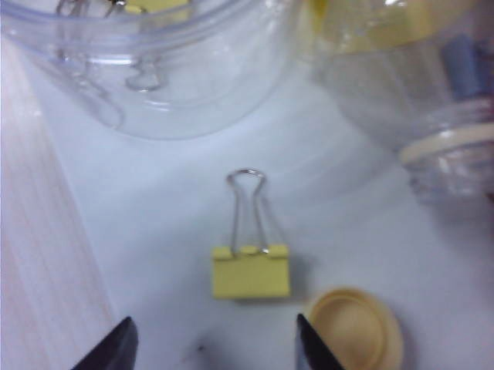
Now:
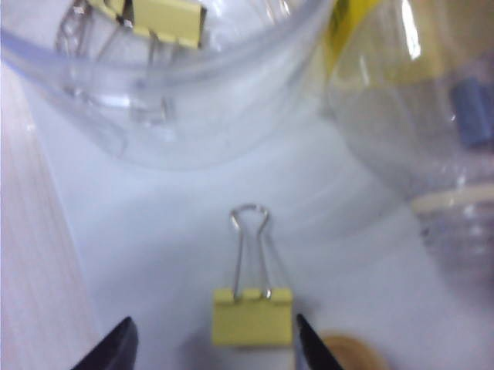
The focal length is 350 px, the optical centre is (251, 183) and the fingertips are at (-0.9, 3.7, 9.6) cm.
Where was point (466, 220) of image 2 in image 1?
[452, 163]
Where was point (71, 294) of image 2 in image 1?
[83, 267]
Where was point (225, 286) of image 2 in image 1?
[223, 244]
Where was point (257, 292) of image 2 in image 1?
[254, 248]
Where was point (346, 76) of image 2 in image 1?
[332, 39]
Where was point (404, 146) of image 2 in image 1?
[391, 102]
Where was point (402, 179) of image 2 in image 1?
[391, 135]
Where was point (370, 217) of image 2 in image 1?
[364, 175]
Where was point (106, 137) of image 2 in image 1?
[103, 109]
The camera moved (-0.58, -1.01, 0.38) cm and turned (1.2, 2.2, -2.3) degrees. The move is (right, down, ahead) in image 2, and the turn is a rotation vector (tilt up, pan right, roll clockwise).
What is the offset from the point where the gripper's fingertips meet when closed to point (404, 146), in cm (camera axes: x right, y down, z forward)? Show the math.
In image 1: (391, 102)
Lens distortion: small
Corrected for the turn = (391, 102) rotated by (-1.2, -2.2, 2.3) degrees = (378, 116)
Parallax in y = 116 - 146 = -30 px
Pixels from centre = 116 - 183 = -67 px
Depth = (focal length * move down - pixels from centre * move ahead) / parallax = (350 * (-1.01) - (-67) * 0.38) / (-30) = (-353.5 - (-25.46)) / (-30) = -328.04 / (-30) = 10.9 cm
Right of the camera = (x - centre x) * depth / focal length = (404 - 251) * 10.9 / 350 = 4.8 cm
Down from the camera = (y - centre y) * depth / focal length = (146 - 183) * 10.9 / 350 = -1.2 cm
Offset = (right, down, depth) - fingertips = (4.8, -1.2, 10.9) - (-0.9, 3.7, 9.6) = (5.7, -4.9, 1.3) cm
If I closed now, would that point be between the fingertips? no
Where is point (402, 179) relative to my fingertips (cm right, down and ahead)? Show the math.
In image 1: (391, 135)
Lens distortion: small
Corrected for the turn = (391, 135) rotated by (-1.2, -2.2, 2.3) degrees = (377, 148)
Parallax in y = 148 - 179 = -31 px
Pixels from centre = 148 - 183 = -35 px
Depth = (focal length * move down - pixels from centre * move ahead) / parallax = (350 * (-1.01) - (-35) * 0.38) / (-31) = (-353.5 - (-13.3)) / (-31) = -340.2 / (-31) = 11.0 cm
Right of the camera = (x - centre x) * depth / focal length = (402 - 251) * 11.0 / 350 = 4.7 cm
Down from the camera = (y - centre y) * depth / focal length = (179 - 183) * 11.0 / 350 = -0.1 cm
Offset = (right, down, depth) - fingertips = (4.7, -0.1, 11.0) - (-0.9, 3.7, 9.6) = (5.6, -3.8, 1.4) cm
If I closed now, would that point be between the fingertips? no
